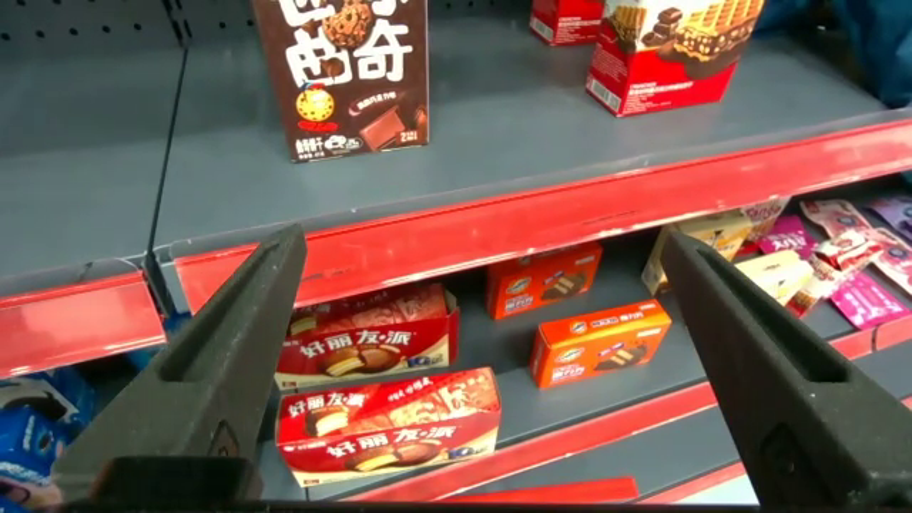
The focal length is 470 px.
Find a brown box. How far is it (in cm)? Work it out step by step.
Location: (344, 44)
Edges: (272, 81), (426, 78)
Apparent size = √((426 - 272)² + (81 - 78)²) = 154 px
Real size ≈ 8.9 cm
Distance = focal length × real size / apparent size = 470 × 8.9 / 154 = 27.2 cm
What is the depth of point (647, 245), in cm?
83.8
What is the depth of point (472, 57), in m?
0.435
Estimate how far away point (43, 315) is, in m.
0.232
